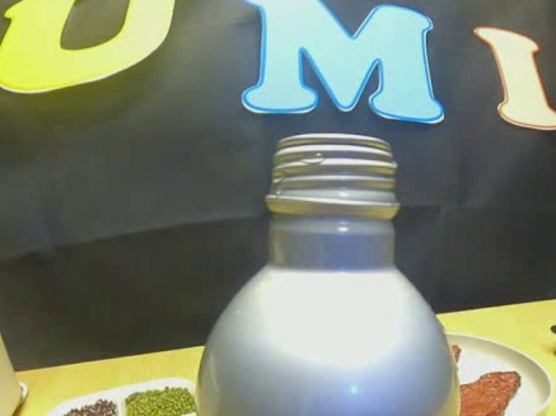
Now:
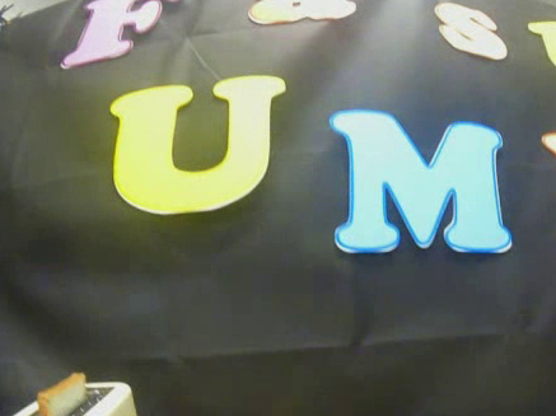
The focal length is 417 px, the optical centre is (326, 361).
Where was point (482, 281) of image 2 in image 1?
[413, 151]
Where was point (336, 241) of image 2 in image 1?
[243, 102]
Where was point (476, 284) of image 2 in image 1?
[406, 153]
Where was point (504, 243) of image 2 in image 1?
[436, 115]
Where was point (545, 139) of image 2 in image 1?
[478, 31]
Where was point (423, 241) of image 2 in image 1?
[344, 104]
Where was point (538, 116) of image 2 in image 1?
[471, 13]
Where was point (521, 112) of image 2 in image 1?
[453, 7]
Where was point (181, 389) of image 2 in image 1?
[59, 288]
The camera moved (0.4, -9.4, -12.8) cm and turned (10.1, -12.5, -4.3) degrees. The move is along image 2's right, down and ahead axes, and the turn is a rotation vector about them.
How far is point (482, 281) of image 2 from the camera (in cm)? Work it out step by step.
Same point in image 1: (413, 151)
Lens distortion: too large to triangulate
Estimated depth ≈ 71.9 cm
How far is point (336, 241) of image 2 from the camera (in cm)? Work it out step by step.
Same point in image 1: (243, 102)
Lens distortion: too large to triangulate
Estimated depth ≈ 66.9 cm
